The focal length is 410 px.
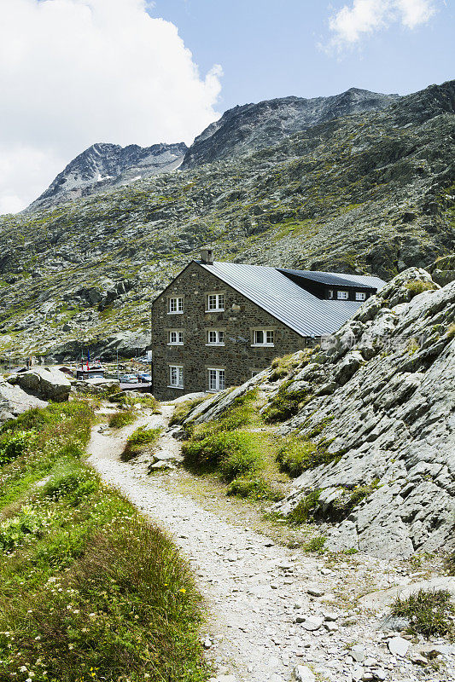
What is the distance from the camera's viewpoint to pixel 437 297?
11.6 meters

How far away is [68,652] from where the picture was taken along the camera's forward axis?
4.95m

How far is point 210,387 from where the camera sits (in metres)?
33.1

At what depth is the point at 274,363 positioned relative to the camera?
2127cm

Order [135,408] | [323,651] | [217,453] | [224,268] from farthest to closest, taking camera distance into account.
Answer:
[224,268] → [135,408] → [217,453] → [323,651]

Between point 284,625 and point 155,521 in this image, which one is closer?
point 284,625

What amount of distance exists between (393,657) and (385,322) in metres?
10.9

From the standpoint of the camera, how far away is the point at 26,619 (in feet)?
18.2

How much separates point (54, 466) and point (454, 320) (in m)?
13.7

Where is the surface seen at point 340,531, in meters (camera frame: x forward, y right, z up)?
(7.36, 2.02, -3.42)

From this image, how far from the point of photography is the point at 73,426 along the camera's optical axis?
1981 cm

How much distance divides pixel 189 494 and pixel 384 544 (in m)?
6.17

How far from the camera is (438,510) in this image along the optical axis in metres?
6.19

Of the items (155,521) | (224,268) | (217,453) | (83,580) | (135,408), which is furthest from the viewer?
(224,268)

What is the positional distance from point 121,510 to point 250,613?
4.34 m

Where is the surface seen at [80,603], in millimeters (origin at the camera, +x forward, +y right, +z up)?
(5652, -2022, -3626)

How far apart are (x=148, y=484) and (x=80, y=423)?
30.2 ft

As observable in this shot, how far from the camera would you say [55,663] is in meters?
4.73

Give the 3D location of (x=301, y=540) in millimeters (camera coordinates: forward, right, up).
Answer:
(7660, 1386, -3736)

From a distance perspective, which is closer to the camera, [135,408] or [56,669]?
[56,669]

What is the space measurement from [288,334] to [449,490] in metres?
21.2

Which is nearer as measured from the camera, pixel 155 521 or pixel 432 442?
pixel 432 442

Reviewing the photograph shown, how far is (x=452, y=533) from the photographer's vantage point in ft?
19.0
